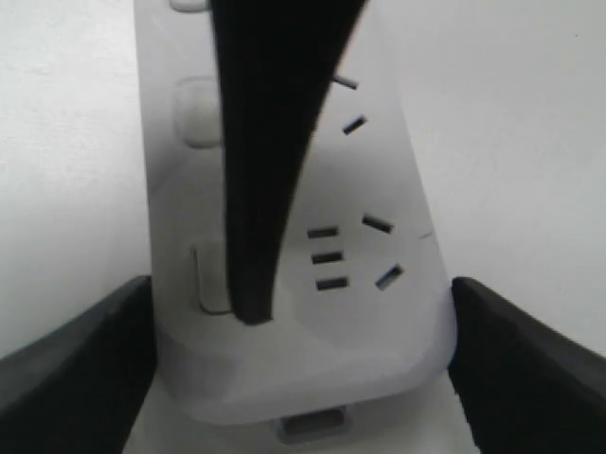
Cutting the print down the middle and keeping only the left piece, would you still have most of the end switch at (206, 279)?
yes
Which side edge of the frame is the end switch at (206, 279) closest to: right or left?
left
